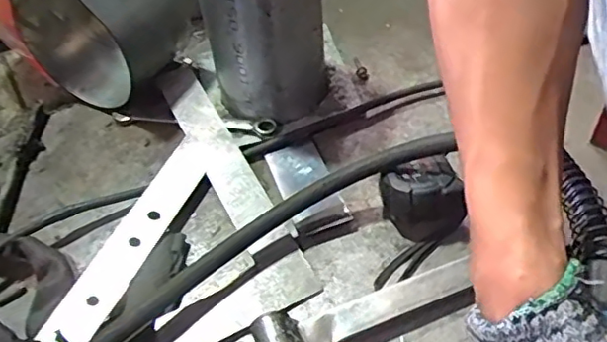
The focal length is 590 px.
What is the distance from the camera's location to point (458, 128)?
0.333 m

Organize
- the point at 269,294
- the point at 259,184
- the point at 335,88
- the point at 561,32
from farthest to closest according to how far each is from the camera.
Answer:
the point at 335,88 > the point at 259,184 > the point at 269,294 > the point at 561,32

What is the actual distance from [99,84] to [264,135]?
0.220 meters

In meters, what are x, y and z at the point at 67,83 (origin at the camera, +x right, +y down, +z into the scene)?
(-0.258, -0.096, 0.644)

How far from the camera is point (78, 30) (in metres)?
0.658

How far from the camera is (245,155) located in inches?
22.83

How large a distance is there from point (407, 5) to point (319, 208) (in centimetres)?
31.2

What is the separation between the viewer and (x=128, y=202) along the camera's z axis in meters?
0.553

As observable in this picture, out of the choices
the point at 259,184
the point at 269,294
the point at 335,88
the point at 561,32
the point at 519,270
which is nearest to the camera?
the point at 519,270

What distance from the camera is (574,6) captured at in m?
0.322

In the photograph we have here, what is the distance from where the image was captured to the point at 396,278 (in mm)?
489

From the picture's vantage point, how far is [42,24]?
0.628m

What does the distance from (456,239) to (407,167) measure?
7.5 cm

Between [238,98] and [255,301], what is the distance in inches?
8.60

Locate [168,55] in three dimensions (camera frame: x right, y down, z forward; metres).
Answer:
(-0.150, -0.128, 0.652)

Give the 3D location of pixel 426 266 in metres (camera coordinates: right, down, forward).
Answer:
(0.104, 0.080, 0.494)

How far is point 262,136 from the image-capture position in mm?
587

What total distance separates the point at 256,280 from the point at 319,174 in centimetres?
11.9

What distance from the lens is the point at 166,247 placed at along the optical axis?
1.690ft

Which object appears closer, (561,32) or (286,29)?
(561,32)

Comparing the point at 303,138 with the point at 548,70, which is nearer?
the point at 548,70

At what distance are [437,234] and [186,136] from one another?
26.3cm

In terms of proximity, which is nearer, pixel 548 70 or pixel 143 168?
pixel 548 70
